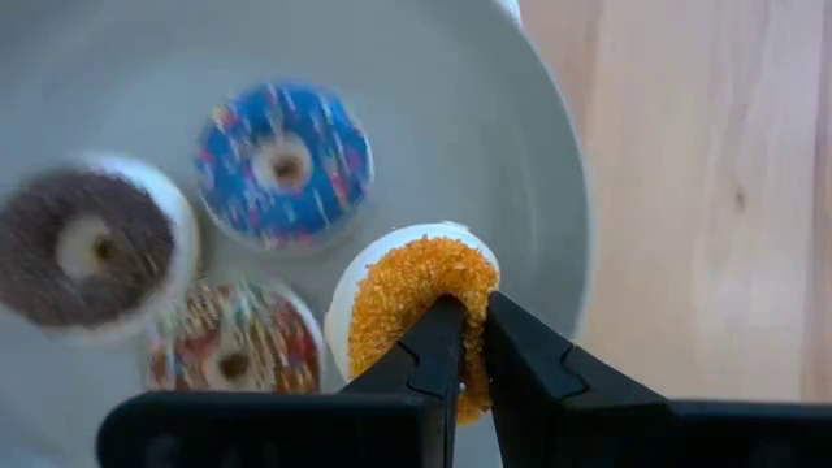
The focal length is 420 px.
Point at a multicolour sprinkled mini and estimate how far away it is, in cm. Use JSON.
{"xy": [234, 345], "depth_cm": 10.6}
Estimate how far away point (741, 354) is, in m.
0.147
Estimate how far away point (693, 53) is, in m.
0.161
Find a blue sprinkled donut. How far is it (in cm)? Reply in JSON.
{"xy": [282, 164], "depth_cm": 11.3}
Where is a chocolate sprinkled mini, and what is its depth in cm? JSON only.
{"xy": [86, 245], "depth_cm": 10.5}
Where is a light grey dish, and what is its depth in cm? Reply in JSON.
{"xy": [521, 169], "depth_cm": 13.3}
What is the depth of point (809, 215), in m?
0.157
